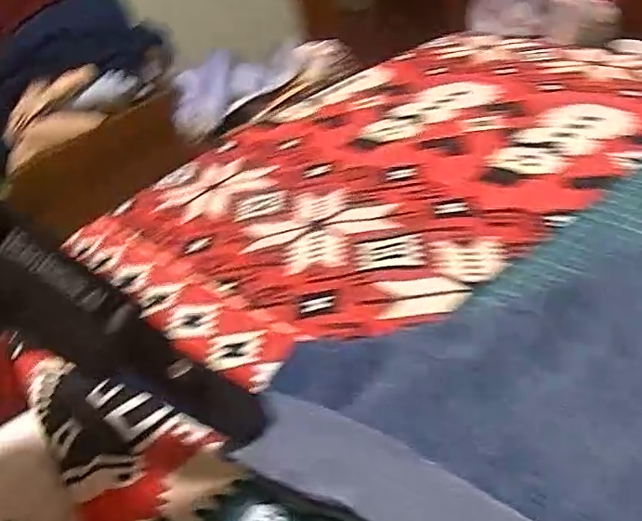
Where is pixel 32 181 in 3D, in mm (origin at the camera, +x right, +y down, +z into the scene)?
(-595, -181, 1330)

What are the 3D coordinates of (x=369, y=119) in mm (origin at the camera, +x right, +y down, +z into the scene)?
(37, -117, 562)

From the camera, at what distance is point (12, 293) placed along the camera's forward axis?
0.200 meters

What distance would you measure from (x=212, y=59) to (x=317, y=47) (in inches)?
10.68

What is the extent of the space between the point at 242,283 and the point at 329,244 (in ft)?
0.181

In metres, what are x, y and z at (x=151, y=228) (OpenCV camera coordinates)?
(-0.124, -0.026, 0.496)

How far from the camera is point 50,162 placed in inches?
52.21

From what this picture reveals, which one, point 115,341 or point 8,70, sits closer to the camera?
point 115,341

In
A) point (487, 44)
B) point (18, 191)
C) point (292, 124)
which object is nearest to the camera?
point (292, 124)

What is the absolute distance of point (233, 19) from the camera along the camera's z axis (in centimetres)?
189.0

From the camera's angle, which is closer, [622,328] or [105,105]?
[622,328]

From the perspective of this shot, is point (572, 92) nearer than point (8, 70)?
Yes

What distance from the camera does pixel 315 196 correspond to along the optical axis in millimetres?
463

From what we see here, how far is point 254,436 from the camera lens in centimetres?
24.6

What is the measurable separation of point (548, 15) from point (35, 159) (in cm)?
156.6

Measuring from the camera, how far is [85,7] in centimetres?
144.6

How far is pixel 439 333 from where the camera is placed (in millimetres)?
272

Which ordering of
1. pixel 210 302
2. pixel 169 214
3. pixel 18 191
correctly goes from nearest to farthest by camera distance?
pixel 210 302 < pixel 169 214 < pixel 18 191

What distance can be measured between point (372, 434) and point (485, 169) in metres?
0.245

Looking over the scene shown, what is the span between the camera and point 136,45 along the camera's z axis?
1.492 m

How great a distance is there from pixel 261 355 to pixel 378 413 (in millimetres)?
98

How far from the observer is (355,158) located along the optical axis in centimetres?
49.9

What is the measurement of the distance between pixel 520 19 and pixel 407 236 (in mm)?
1972
